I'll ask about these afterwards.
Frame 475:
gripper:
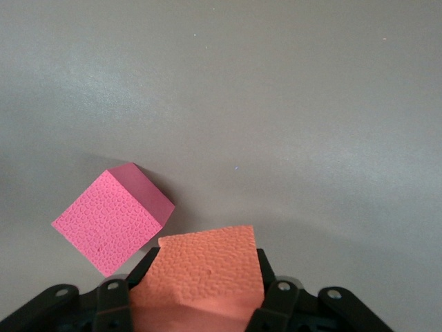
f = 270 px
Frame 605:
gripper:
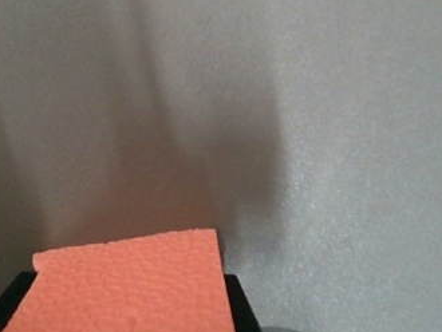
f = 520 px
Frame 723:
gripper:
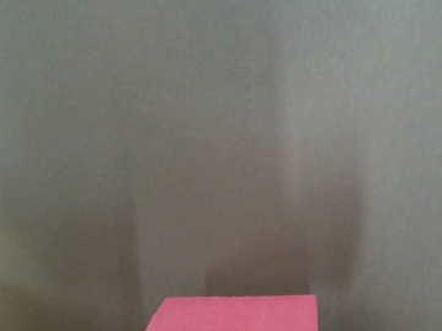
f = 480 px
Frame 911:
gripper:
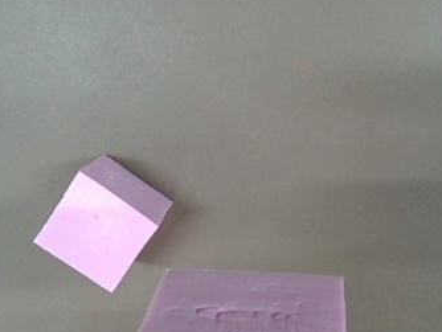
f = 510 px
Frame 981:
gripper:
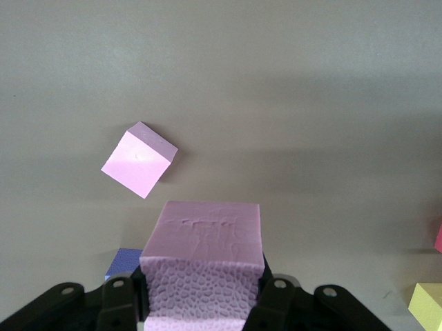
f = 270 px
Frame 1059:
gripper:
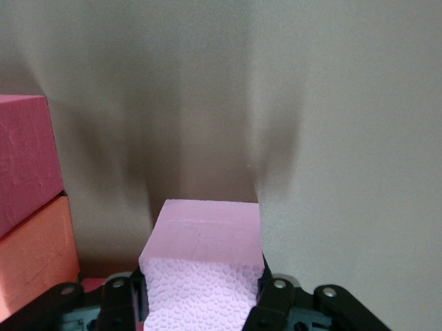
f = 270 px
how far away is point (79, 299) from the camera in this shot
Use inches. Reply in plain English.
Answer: I'd estimate 3.8 inches.
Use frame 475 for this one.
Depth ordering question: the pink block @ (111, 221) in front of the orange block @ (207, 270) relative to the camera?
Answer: No.
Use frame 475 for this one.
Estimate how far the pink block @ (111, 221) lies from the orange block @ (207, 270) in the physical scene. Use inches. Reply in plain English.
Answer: The distance is about 4.4 inches.
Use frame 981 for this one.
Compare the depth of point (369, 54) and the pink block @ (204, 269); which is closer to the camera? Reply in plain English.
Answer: Going with the pink block @ (204, 269).
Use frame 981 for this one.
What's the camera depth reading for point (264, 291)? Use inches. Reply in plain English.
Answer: It's roughly 3.9 inches from the lens.
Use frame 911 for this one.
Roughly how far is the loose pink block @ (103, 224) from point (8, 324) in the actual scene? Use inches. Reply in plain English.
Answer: About 6.3 inches apart.
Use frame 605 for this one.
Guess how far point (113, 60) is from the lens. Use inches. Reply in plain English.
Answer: That's 5.5 inches.
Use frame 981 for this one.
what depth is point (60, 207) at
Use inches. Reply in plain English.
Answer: Roughly 15.6 inches from the viewpoint.
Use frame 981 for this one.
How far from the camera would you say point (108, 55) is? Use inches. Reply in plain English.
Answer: 12.8 inches, roughly.
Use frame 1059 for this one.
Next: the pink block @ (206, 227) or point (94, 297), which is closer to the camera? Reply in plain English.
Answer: Point (94, 297) is closer.
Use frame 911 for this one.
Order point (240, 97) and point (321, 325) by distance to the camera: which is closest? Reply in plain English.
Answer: Point (321, 325) is nearer.
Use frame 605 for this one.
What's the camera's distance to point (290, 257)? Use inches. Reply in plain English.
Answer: It's about 6.5 inches away.
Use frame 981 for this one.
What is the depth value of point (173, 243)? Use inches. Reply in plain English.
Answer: Somewhere near 4.9 inches.
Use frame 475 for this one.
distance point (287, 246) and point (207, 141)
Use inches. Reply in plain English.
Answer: Looks like 5.1 inches.
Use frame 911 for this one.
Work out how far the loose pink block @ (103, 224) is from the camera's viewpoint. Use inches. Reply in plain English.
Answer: The depth is 13.5 inches.
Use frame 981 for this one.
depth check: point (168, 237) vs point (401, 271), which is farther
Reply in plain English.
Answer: That would be point (401, 271).
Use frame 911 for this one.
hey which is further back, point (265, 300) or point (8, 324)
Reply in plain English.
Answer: I'd go with point (8, 324).
